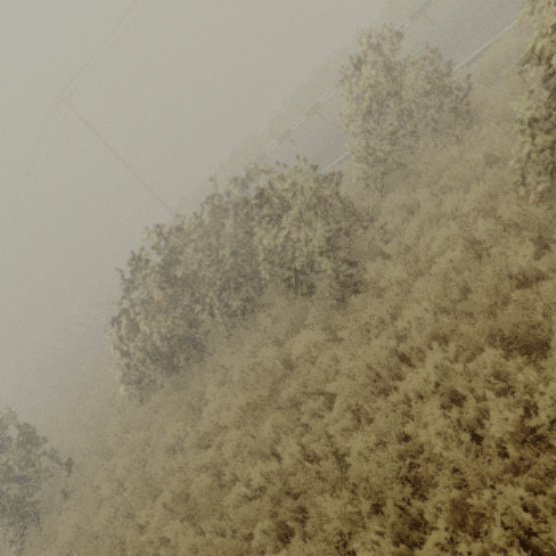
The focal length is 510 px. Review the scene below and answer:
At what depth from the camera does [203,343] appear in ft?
48.1

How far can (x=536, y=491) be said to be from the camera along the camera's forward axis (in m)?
4.82

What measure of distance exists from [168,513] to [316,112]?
2133 cm

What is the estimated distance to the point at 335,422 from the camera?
7.77 m

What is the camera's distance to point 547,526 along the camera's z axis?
4.28 metres

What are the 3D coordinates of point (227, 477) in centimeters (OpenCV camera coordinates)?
(-92, 360, 873)

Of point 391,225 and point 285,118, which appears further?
point 285,118

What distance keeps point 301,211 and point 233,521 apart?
20.8 ft

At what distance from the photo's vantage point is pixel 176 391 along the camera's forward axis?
47.1 feet

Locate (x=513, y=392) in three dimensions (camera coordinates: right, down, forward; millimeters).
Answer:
(2823, 1394, 5993)

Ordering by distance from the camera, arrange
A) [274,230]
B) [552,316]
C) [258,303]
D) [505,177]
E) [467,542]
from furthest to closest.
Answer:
[258,303] > [274,230] > [505,177] > [552,316] > [467,542]

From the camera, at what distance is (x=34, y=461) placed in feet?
48.0

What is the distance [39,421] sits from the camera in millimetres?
26680

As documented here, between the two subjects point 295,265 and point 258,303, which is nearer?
point 295,265

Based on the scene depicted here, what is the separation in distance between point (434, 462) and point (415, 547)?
0.97 meters

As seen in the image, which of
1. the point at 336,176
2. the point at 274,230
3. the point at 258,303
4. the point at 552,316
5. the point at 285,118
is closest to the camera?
the point at 552,316

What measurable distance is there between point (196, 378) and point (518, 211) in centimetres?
836

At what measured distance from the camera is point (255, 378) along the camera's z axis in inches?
388

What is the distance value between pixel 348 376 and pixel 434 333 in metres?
1.73

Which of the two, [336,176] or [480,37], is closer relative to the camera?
[336,176]

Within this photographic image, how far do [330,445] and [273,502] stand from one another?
48.7 inches
